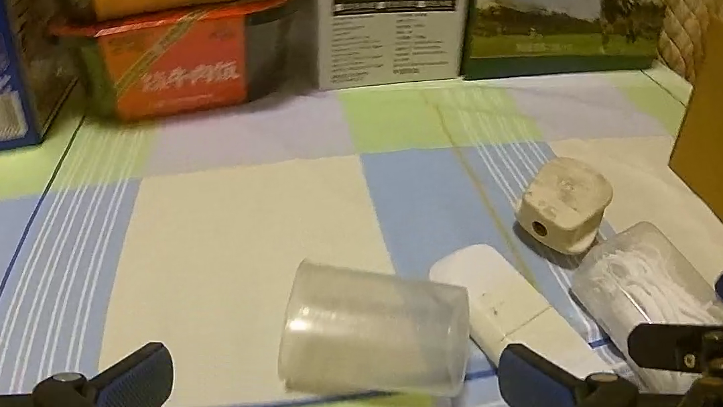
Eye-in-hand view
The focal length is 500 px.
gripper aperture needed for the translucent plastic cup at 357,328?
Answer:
It's about 4.8 centimeters across.
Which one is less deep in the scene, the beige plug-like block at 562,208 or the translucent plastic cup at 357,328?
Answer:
Should be the translucent plastic cup.
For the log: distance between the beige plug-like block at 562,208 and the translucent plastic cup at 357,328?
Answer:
Roughly 12.8 centimeters.
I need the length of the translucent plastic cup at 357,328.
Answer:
I'd guess 7.3 centimeters.
